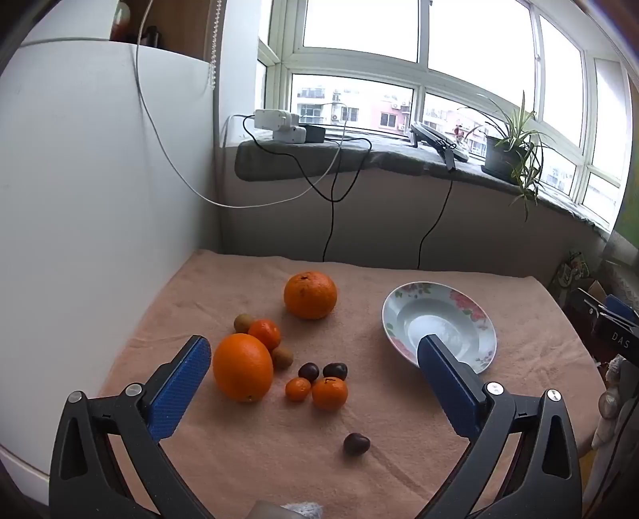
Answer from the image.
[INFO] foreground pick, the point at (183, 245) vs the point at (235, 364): the point at (235, 364)
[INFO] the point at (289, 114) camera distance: 18 inches
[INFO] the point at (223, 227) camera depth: 23 inches
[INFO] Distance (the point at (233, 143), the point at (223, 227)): 8 inches
